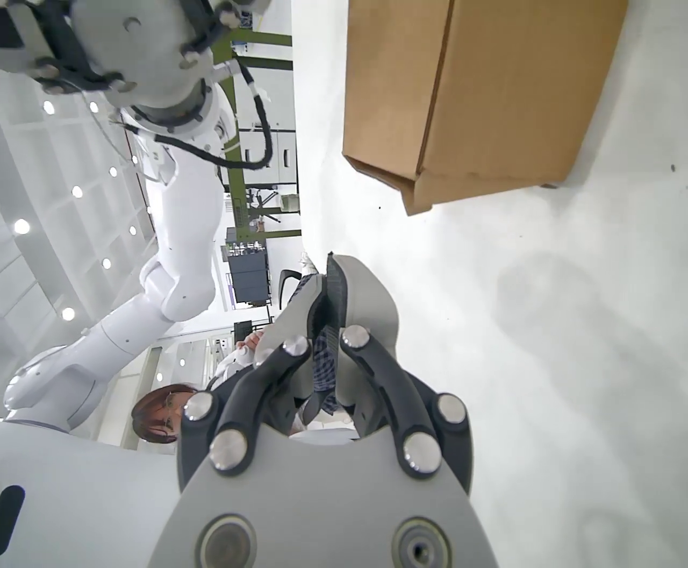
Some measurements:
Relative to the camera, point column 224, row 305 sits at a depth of 571 cm.
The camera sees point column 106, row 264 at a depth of 504 cm.
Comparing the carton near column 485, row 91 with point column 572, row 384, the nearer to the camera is the carton near column 485, row 91.
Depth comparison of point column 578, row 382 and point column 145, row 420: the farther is point column 145, row 420.
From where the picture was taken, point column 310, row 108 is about 44 cm away.
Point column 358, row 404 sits 8 cm from the camera.
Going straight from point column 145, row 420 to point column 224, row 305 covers 523 cm.
